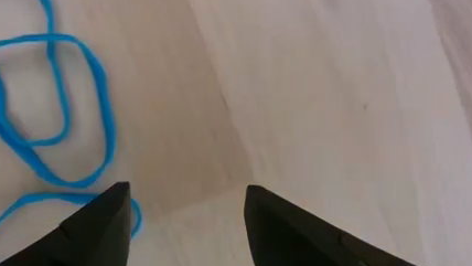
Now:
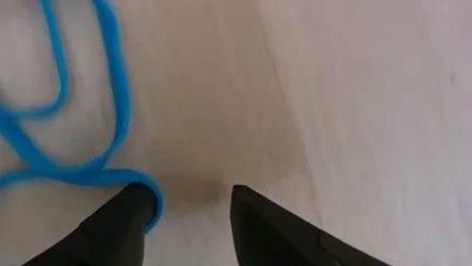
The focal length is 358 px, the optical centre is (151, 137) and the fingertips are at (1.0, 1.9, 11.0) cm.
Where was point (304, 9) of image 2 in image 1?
[246, 61]
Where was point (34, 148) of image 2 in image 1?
[45, 168]
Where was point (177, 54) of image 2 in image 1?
[150, 97]
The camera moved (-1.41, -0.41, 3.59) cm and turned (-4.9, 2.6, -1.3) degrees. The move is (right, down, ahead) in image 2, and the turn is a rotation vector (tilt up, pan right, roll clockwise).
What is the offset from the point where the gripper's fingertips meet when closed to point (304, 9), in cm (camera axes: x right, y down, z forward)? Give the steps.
In image 1: (246, 61)
Lens distortion: small
Without the rotation = (246, 61) rotated by (4.9, -2.6, 1.3) degrees = (233, 31)
Shift in x = 233 - 304 = -71 px
Pixels from centre = 233 - 151 = 82 px
Depth = (focal length * move right - pixels from centre * move ahead) / shift = (358 * (-1.41) - 82 * 3.59) / (-71) = (-504.78 - 294.38) / (-71) = -799.16 / (-71) = 11.3 cm
Right of the camera = (x - centre x) * depth / focal length = (304 - 151) * 11.3 / 358 = 4.8 cm
Down from the camera = (y - centre y) * depth / focal length = (9 - 137) * 11.3 / 358 = -4.0 cm
Offset = (right, down, depth) - fingertips = (4.8, -4.0, 11.3) - (1.0, 1.9, 11.0) = (3.8, -5.9, 0.3) cm
Between the fingers? no
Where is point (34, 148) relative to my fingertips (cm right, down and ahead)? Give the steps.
In image 1: (45, 168)
Lens distortion: small
Without the rotation = (45, 168) rotated by (4.9, -2.6, 1.3) degrees = (27, 135)
Shift in y = 135 - 148 = -13 px
Pixels from centre = 135 - 137 = -2 px
Depth = (focal length * move down - pixels from centre * move ahead) / shift = (358 * (-0.41) - (-2) * 3.59) / (-13) = (-146.78 - (-7.18)) / (-13) = -139.6 / (-13) = 10.7 cm
Right of the camera = (x - centre x) * depth / focal length = (34 - 151) * 10.7 / 358 = -3.5 cm
Down from the camera = (y - centre y) * depth / focal length = (148 - 137) * 10.7 / 358 = 0.3 cm
Offset = (right, down, depth) - fingertips = (-3.5, 0.3, 10.7) - (1.0, 1.9, 11.0) = (-4.5, -1.6, -0.3) cm
Between the fingers? maybe
